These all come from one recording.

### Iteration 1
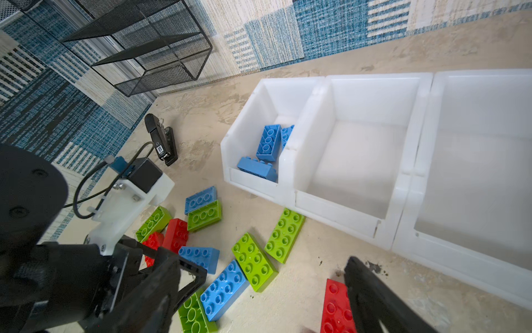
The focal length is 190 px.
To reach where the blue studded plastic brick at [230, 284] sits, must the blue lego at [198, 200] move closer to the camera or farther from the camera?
closer

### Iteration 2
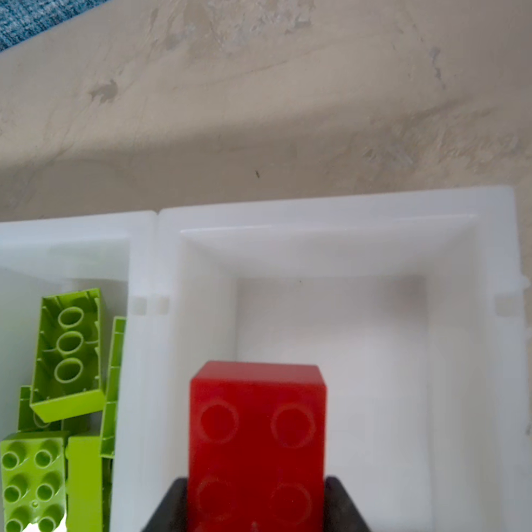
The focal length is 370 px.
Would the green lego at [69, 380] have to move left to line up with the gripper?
No.
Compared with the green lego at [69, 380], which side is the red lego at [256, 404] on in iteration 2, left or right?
right
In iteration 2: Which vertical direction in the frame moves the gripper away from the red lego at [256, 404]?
down
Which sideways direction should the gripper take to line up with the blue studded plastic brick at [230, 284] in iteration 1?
left
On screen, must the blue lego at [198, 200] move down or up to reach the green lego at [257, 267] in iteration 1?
down
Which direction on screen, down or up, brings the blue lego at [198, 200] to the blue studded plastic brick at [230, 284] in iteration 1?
down
